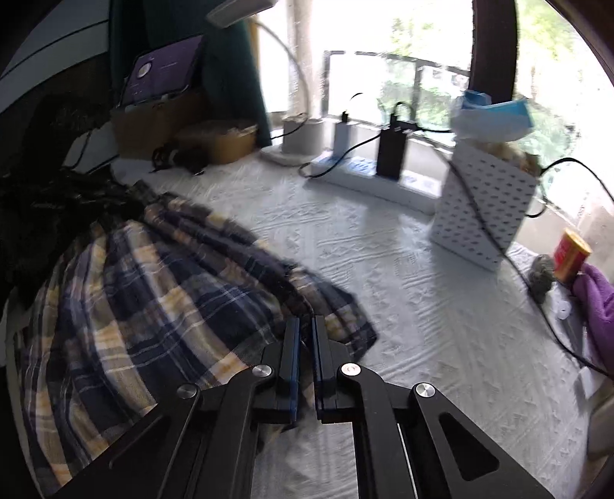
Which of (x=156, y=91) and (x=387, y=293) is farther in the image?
(x=156, y=91)

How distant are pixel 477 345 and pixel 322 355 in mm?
148

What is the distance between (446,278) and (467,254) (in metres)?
0.048

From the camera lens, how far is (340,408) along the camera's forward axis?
0.061 metres

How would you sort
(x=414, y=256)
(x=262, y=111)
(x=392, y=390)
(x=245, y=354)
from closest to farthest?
1. (x=392, y=390)
2. (x=245, y=354)
3. (x=414, y=256)
4. (x=262, y=111)

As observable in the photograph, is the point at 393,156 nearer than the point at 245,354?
No

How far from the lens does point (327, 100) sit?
174.3 centimetres

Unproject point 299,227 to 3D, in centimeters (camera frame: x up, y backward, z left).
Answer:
(2.3, -25.5, 0.8)

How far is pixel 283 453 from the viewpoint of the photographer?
0.320 ft

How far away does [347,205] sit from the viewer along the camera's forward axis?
0.292 m

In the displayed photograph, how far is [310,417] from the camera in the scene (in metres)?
0.115

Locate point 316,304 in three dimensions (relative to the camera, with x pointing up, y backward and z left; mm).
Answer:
(-30, -129, -5)

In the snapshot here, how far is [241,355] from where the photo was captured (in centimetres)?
11.2

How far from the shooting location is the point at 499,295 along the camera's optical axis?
178mm

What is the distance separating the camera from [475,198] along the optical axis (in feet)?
0.599

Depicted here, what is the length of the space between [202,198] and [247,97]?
0.777ft

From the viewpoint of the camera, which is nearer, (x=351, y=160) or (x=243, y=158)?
(x=351, y=160)

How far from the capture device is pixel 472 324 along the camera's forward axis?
15.8 centimetres

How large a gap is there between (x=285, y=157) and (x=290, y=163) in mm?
16

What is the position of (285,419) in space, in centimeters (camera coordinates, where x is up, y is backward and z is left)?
(-5.3, -6.1, 0.7)

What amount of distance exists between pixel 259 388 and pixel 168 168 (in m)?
0.467

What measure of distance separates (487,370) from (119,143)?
833 millimetres

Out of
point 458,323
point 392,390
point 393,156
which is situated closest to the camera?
point 392,390
